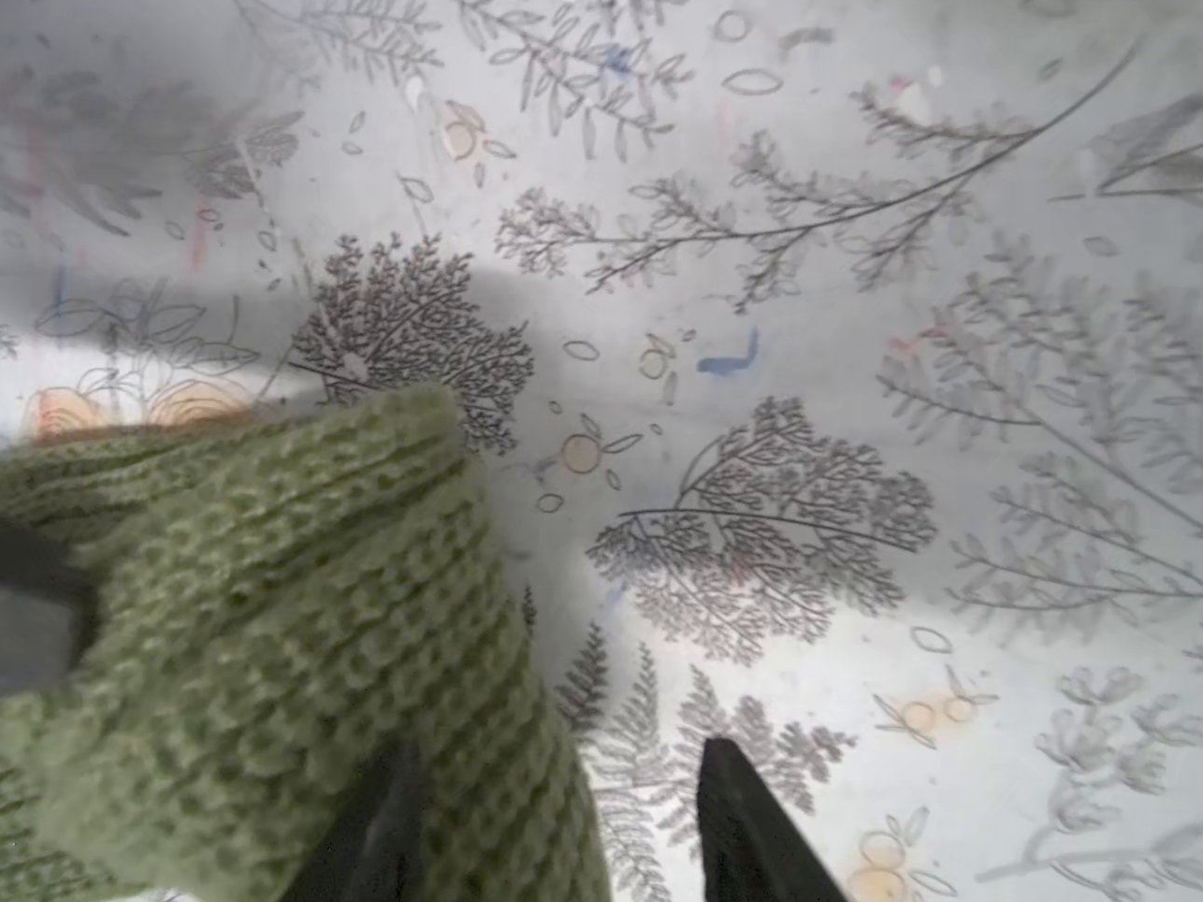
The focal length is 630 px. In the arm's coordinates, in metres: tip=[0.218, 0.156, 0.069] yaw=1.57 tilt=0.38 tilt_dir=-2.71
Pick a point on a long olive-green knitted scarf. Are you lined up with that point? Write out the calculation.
Long olive-green knitted scarf: at (109, 787)
Spot straight below the gripper: (604, 608)
Offset right in the image ~ -0.065 m
Offset up in the image ~ 0.000 m
Image right, in the arm's axes = (cos(yaw), sin(yaw)) = (cos(1.57), sin(1.57)) = (0.001, 1.000)
Image up, in the arm's axes = (-sin(yaw), cos(yaw)) = (-1.000, 0.001)
Move = offset right * image right + offset up * image up = -0.065 * (0.001, 1.000) + 0.000 * (-1.000, 0.001) = (0.000, -0.065) m
New position = tip + move = (0.218, 0.156) + (0.000, -0.065) = (0.218, 0.091) m
Distance to move = sqrt(0.000**2 + (-0.065)**2) = 0.065 m
Lined up (within 0.02 m)? 0.065 >= 0.02, so no
